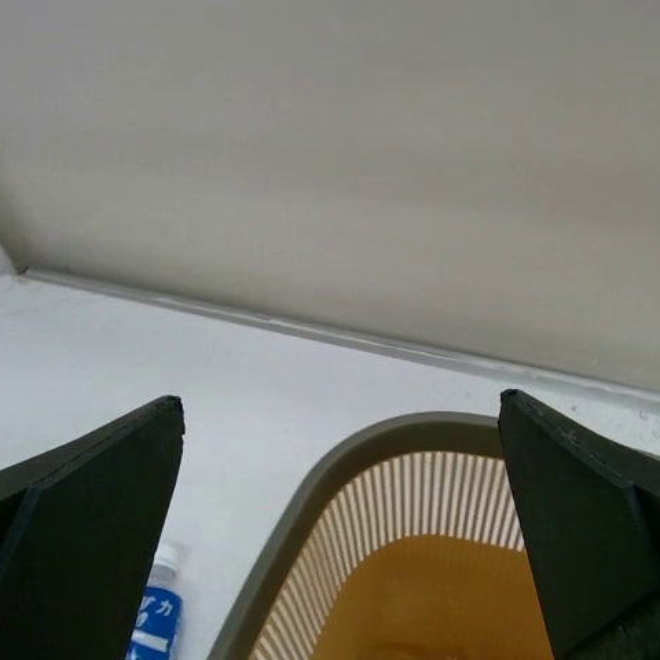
(1) How far is the bottle at (154, 638) displaced sideways from the gripper fingers? Use a full sentence.
Solution: The lateral shift required before the jaws line up with the bottle at (154, 638) is 6.5 in left.
(2) I need to center on the bin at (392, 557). Shift left or right? Use a full sentence.
Solution: Relative to my fingers, the bin is on my right.
(3) Tell me how much farther the gripper must advance to line up with the bin. Use a full sentence.
Solution: In the gripper's forward direction, the gap from the tips to the bin measures 1.2 in.
